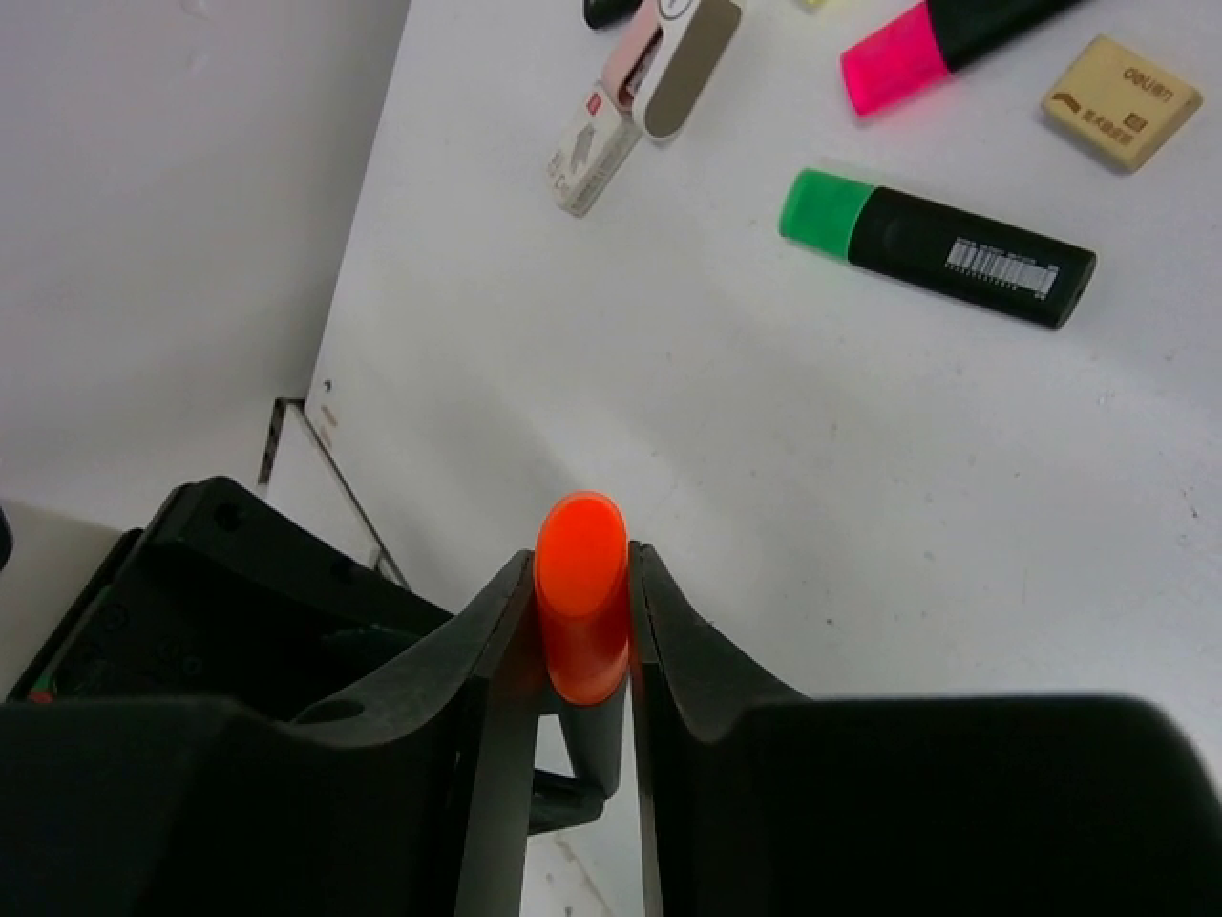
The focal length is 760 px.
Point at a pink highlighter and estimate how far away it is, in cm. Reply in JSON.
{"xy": [936, 42], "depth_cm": 23.7}
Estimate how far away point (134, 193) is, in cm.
51.1
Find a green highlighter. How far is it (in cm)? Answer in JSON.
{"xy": [936, 239], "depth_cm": 24.1}
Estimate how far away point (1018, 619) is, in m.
0.241
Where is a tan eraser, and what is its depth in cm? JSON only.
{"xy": [1121, 104], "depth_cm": 20.4}
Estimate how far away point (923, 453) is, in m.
0.261
